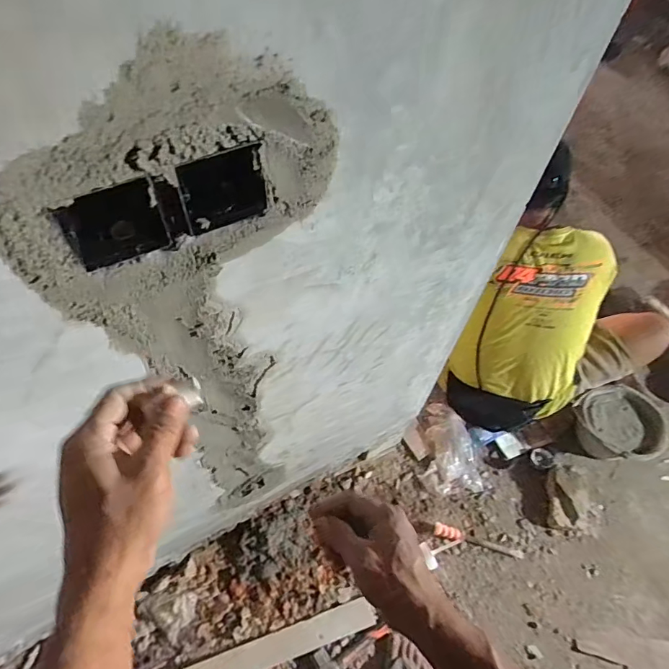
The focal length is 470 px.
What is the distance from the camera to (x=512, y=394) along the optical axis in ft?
4.24

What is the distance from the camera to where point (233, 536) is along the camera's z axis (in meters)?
1.32

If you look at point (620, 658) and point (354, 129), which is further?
point (620, 658)

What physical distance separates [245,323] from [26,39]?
32.9cm

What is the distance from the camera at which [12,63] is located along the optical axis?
0.23 metres

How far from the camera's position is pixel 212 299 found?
46.4 centimetres

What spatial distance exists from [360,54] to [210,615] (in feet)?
4.42

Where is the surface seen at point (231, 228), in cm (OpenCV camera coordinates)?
(-8.8, -9.1, 40.1)

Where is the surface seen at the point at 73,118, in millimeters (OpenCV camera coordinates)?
(-149, -123, 269)

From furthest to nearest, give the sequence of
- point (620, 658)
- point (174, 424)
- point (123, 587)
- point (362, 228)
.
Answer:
point (620, 658) > point (362, 228) > point (174, 424) > point (123, 587)

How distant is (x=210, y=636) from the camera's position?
121.8cm

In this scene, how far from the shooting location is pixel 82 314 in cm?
39.0

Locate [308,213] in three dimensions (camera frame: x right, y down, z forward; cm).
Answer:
(-2.4, -11.2, 43.6)

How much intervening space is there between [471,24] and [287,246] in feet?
0.77

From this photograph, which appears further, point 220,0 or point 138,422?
point 138,422

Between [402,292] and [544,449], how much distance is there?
111.5 cm

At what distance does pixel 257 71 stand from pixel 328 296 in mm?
293

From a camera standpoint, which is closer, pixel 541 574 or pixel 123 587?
pixel 123 587

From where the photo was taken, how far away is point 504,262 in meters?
1.12

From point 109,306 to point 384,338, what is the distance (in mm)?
464

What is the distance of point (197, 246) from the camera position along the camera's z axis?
0.40 metres

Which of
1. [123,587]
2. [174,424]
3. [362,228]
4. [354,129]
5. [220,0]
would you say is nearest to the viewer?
[220,0]

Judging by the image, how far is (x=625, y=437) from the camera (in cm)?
138.3
